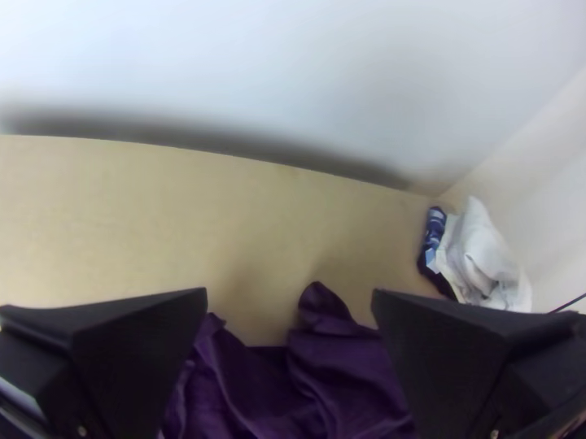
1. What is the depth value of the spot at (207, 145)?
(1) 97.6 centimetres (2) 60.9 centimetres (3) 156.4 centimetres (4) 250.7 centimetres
(2) 60.9 centimetres
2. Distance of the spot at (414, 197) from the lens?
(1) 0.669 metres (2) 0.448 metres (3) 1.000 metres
(1) 0.669 metres
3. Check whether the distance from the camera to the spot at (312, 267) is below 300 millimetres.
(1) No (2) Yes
(1) No
